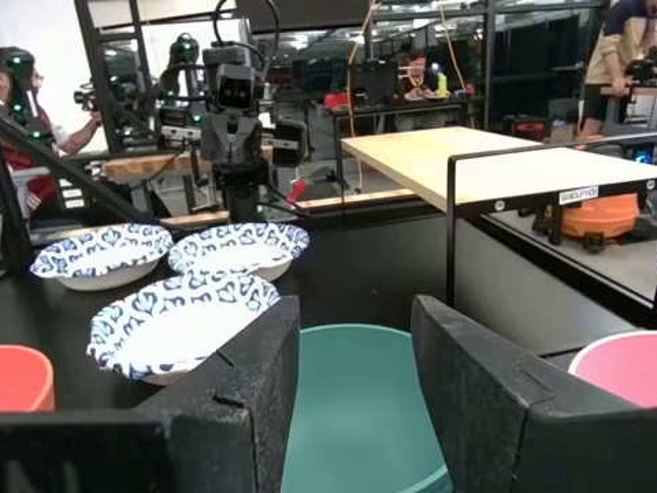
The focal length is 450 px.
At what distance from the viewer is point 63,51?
3137 mm

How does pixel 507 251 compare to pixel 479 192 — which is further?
pixel 507 251

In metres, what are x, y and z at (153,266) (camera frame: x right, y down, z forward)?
(-0.242, 0.028, 0.615)

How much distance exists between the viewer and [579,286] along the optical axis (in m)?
0.492

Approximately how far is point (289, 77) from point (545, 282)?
12.013ft

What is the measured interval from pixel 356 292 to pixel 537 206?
0.243m

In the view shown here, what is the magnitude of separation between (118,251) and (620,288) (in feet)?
2.186

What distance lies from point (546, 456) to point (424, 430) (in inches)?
9.24

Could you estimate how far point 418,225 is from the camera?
74.5cm

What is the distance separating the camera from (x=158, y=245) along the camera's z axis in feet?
2.204

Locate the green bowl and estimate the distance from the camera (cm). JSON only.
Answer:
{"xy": [357, 397], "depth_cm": 30.8}

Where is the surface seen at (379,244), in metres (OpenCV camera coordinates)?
(0.077, -0.003, 0.674)

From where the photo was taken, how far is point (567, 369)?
0.364 meters

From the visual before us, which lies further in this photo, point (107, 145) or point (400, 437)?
point (107, 145)

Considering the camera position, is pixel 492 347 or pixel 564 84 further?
pixel 564 84

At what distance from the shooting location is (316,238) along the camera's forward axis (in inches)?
28.28

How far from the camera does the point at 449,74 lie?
13.305 feet

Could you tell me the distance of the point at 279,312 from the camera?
0.308 feet
